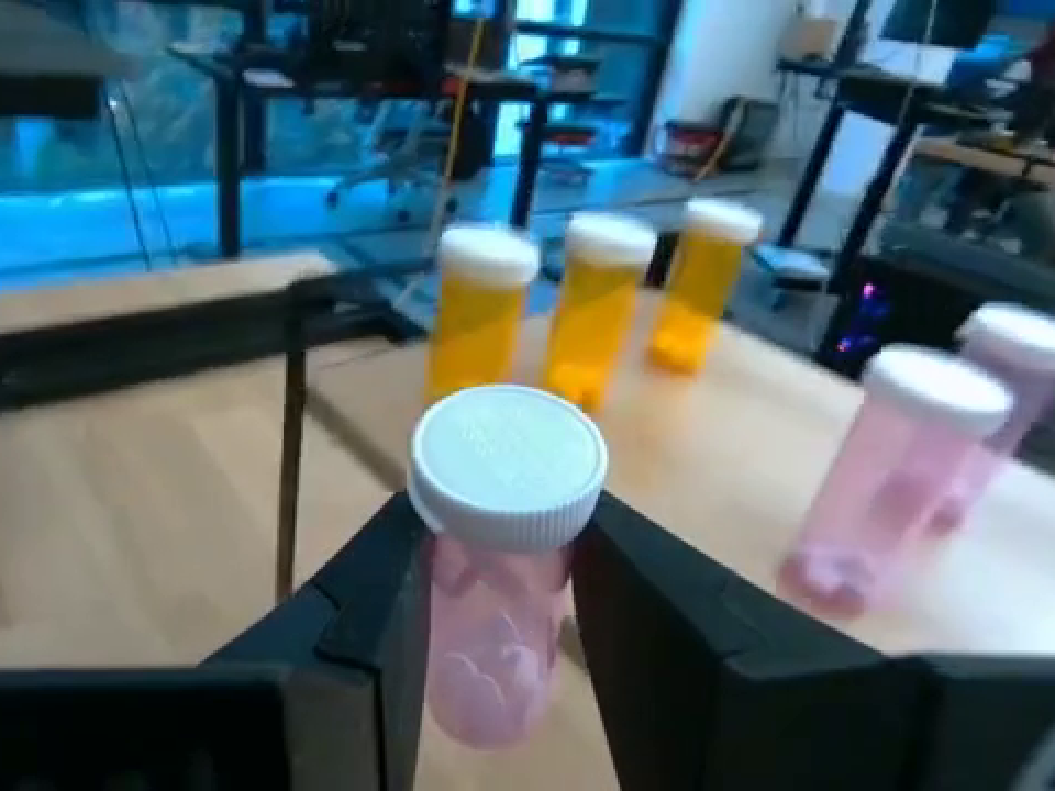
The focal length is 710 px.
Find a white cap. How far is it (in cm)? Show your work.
Location: (508, 458)
Edge pixels: (413, 443), (600, 490)
Apparent span = √((600 - 413)² + (490 - 443)²) = 193 px
Physical span ≈ 2.4 cm
Distance = focal length · physical span / apparent span = 710 · 2.4 / 193 = 8.8 cm
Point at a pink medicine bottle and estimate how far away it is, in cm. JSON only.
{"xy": [1023, 343], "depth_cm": 18.6}
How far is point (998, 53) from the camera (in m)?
2.643
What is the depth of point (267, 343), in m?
0.531
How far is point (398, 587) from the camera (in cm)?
7.3
